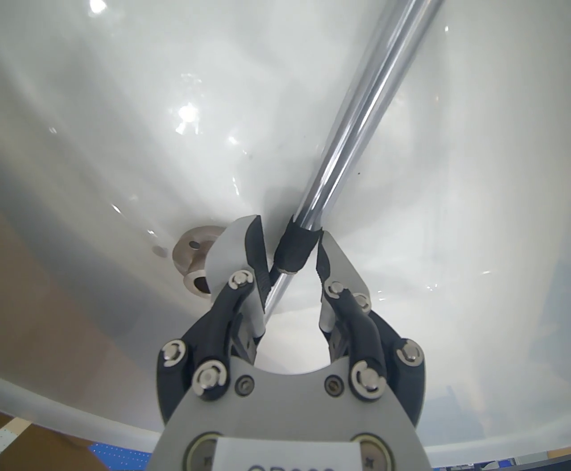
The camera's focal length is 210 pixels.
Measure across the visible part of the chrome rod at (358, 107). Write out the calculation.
Physical size ≈ 1.7 cm
Opposite edges: (344, 100), (381, 118)
Size in the image = √((381 - 344)² + (118 - 100)²) = 41 px
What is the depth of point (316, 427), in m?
0.051
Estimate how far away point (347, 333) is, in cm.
7.4
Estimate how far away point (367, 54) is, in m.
0.077
